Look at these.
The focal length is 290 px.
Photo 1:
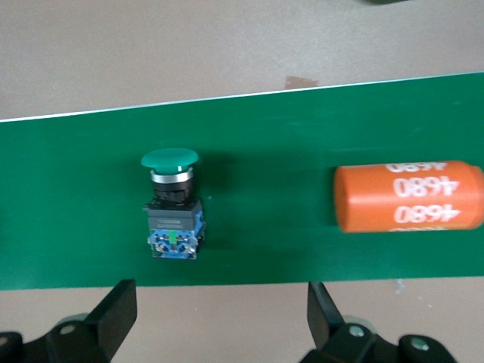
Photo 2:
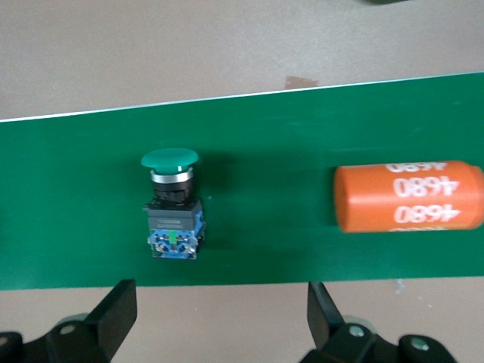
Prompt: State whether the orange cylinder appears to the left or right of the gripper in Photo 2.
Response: right

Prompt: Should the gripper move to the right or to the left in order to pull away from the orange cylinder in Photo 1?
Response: left

